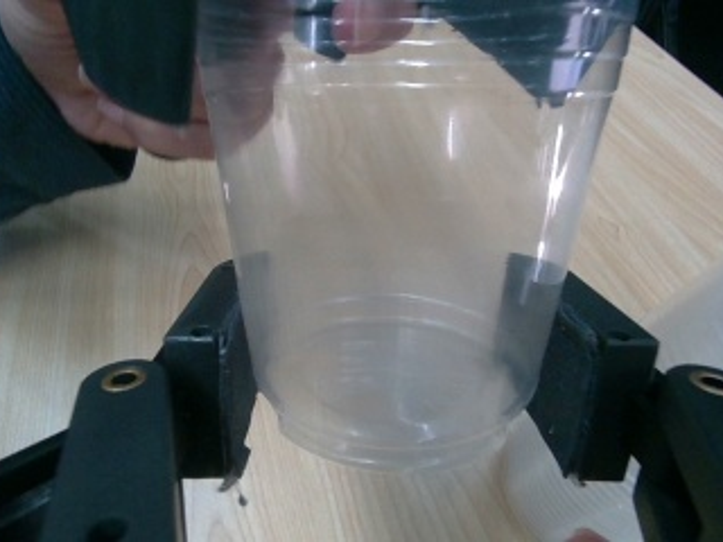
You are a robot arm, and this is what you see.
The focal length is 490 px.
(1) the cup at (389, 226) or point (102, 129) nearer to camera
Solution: the cup at (389, 226)
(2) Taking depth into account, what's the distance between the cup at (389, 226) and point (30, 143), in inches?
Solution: approx. 7.7 in
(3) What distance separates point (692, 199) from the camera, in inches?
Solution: approx. 14.6 in
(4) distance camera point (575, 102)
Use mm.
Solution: approx. 64 mm
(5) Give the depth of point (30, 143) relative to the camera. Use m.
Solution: approx. 0.196 m
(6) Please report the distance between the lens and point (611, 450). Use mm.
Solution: approx. 83 mm
